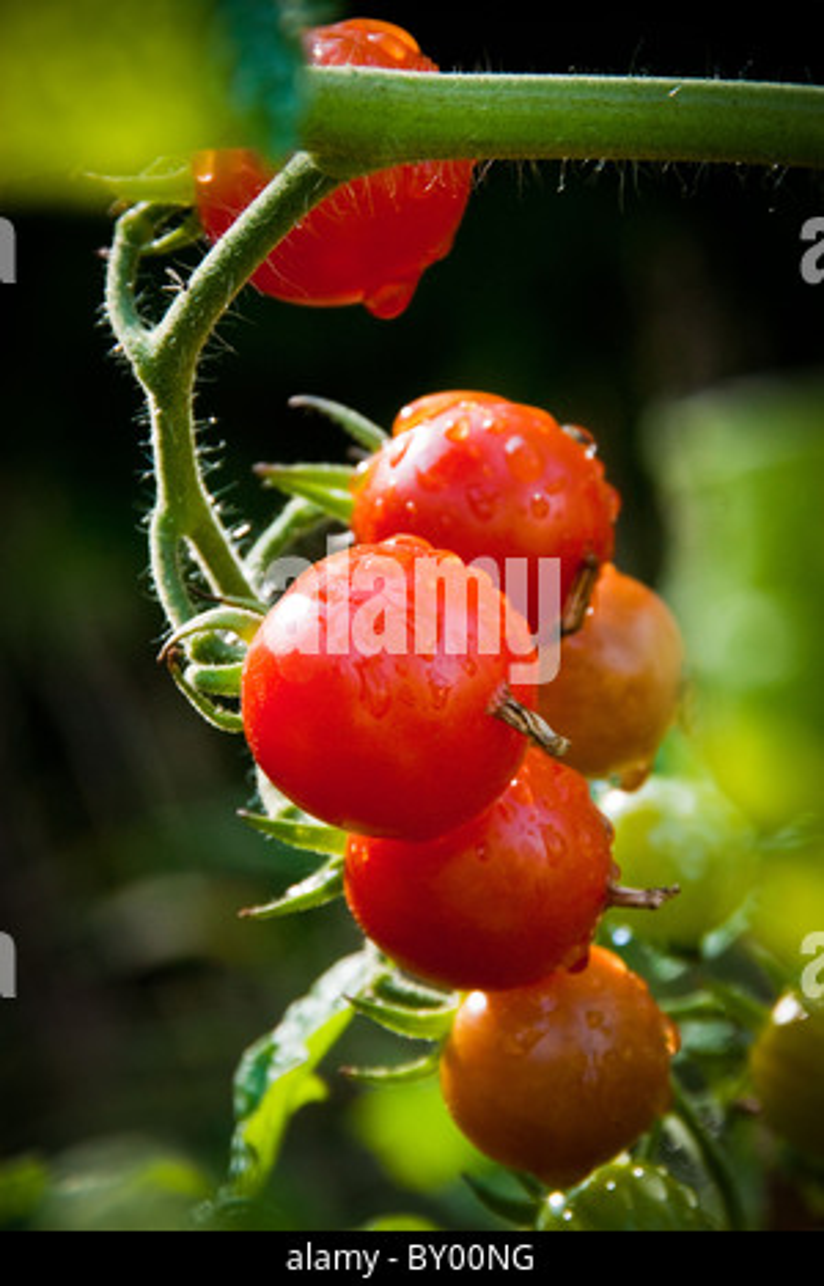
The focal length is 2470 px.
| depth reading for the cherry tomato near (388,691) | 0.210 m |
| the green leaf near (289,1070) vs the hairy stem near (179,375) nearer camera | The hairy stem |
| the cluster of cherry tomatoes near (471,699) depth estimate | 0.211 m |
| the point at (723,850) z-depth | 0.276 m |
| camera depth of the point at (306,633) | 0.211 m |
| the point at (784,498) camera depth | 0.239 m |
